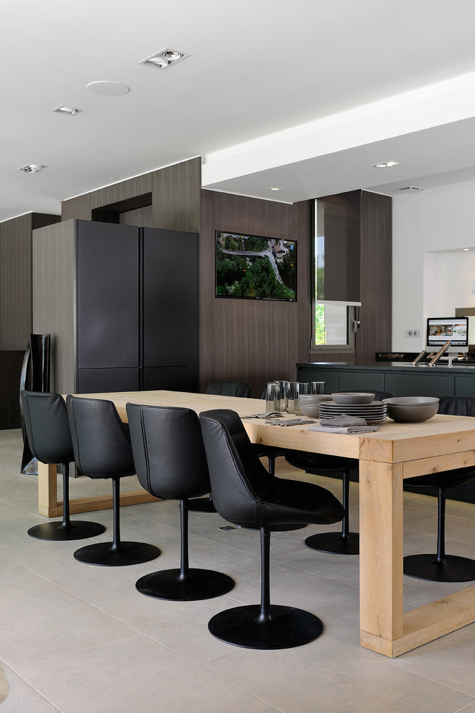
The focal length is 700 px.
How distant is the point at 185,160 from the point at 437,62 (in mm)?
2902

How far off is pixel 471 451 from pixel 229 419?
1.00m

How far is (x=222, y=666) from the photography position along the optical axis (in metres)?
2.44

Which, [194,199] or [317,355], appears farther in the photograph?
[317,355]

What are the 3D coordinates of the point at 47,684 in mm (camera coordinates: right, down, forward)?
(-632, 1089, 2319)

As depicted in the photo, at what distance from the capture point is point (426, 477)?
135 inches

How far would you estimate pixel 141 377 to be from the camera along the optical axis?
20.6ft

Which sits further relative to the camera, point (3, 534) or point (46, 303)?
point (46, 303)

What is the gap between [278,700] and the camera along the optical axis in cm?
221

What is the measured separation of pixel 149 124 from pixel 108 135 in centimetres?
50

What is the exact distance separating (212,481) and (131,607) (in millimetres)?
710

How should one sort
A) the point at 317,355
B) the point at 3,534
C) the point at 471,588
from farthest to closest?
the point at 317,355, the point at 3,534, the point at 471,588

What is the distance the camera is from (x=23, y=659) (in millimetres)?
2507

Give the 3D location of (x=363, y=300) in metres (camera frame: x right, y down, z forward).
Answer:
(1.48, -0.67, 8.24)

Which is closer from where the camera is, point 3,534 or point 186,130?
point 3,534

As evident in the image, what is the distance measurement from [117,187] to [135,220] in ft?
1.44

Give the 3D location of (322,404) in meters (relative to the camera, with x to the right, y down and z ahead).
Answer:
(0.38, 0.21, 3.11)

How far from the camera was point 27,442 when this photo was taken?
603 cm

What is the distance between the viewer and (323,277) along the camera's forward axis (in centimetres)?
770

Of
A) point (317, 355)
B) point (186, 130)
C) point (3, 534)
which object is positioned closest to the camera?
point (3, 534)

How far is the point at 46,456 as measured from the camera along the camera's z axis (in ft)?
13.5

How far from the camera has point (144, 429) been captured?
3126 mm

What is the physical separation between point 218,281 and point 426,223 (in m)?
2.97
